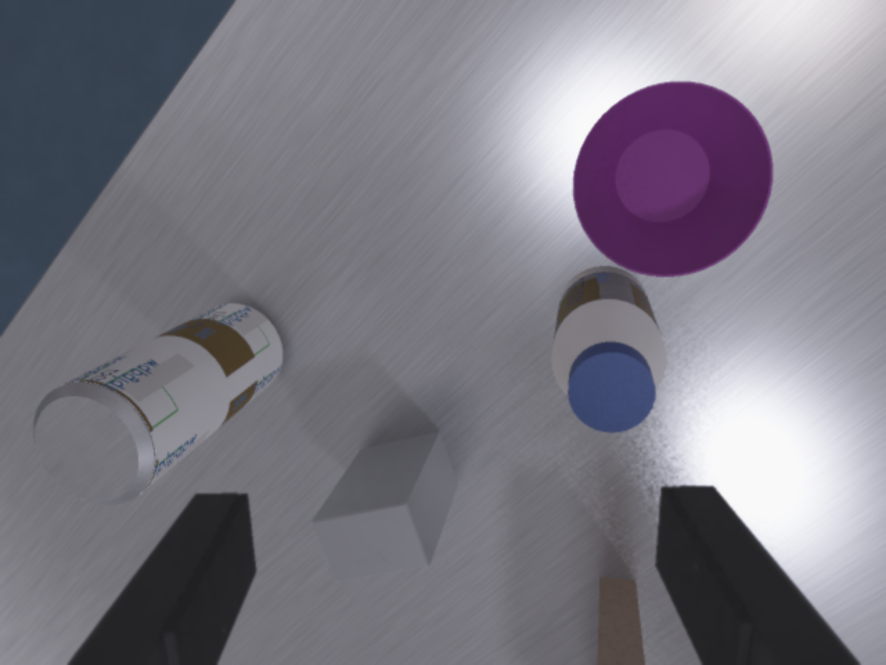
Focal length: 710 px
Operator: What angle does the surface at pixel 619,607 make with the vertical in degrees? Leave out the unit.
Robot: 0
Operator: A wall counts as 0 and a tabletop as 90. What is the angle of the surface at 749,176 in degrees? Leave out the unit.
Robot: 28
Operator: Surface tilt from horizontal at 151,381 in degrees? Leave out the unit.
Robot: 90
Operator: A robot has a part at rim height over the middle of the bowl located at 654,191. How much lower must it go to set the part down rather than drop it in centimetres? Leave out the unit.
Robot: 3.4
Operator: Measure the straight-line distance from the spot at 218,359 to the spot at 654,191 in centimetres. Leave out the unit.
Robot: 21.9
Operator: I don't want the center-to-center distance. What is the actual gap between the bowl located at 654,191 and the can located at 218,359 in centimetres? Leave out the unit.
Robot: 17.4
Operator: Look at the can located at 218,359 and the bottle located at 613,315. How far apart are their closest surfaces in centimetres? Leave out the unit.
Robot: 15.2
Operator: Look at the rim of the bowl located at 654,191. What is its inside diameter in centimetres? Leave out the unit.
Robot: 7.9
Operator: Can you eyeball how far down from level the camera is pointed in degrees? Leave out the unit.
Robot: 70
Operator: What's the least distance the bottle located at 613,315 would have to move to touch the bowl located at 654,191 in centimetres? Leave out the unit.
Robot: 0.7
